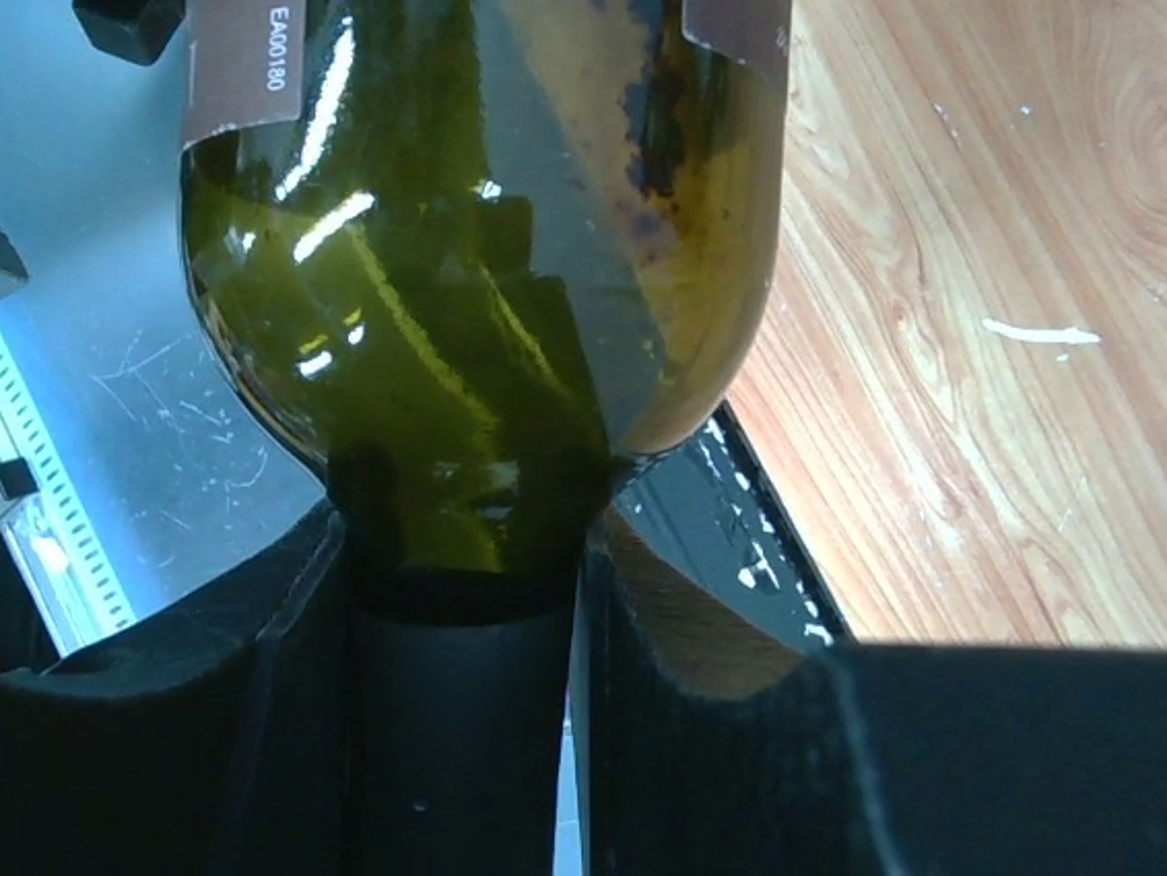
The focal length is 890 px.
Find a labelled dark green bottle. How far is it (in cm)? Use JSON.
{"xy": [477, 242], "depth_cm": 9.3}
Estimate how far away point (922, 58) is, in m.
0.298
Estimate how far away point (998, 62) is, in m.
0.286
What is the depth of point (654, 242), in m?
0.097
